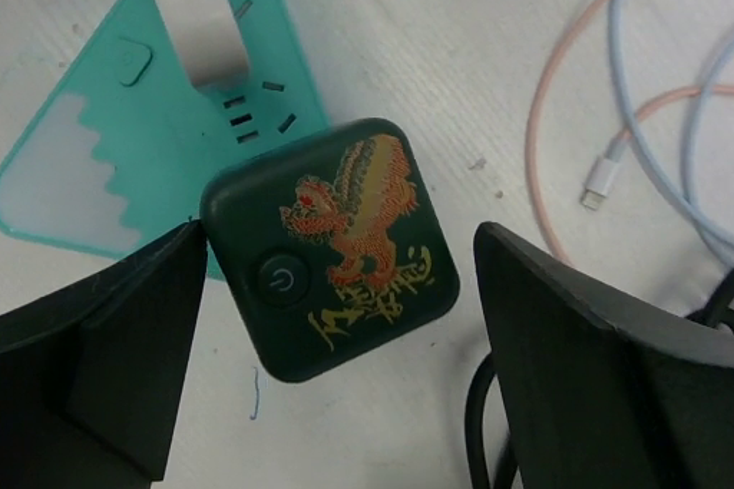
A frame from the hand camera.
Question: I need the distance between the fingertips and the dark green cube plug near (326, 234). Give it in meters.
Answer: 0.010 m

